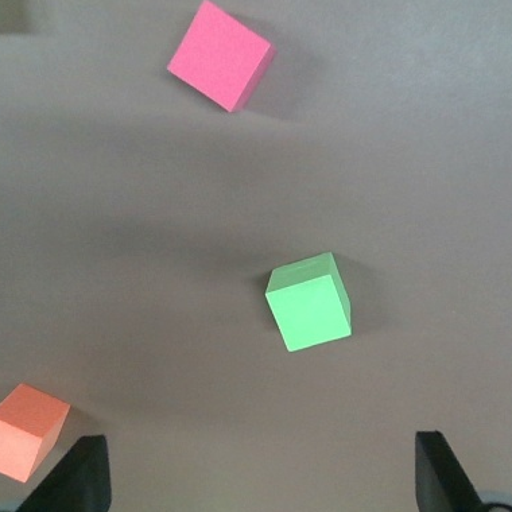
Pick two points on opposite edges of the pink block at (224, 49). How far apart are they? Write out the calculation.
True size ≈ 5.9 cm
Edges: (198, 89), (242, 25)
Apparent size = √((242 - 198)² + (89 - 25)²) = 78 px
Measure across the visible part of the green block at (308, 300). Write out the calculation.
True size ≈ 7.5 cm
Edges: (297, 263), (321, 343)
Apparent size = √((321 - 297)² + (343 - 263)²) = 84 px
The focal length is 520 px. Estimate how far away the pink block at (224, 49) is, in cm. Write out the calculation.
Distance from the camera = focal length × true size / apparent size = 520 × 5.9 / 78 = 39.3 cm
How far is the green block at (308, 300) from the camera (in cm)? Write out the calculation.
Distance from the camera = focal length × true size / apparent size = 520 × 7.5 / 84 = 46.4 cm
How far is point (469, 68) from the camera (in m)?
0.436
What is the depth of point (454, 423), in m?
0.539
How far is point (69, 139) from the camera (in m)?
0.484
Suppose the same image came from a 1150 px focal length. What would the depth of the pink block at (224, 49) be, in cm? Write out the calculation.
Distance from the camera = focal length × true size / apparent size = 1150 × 5.9 / 78 = 87.0 cm
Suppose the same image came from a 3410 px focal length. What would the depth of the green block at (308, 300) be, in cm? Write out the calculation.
Distance from the camera = focal length × true size / apparent size = 3410 × 7.5 / 84 = 304.5 cm
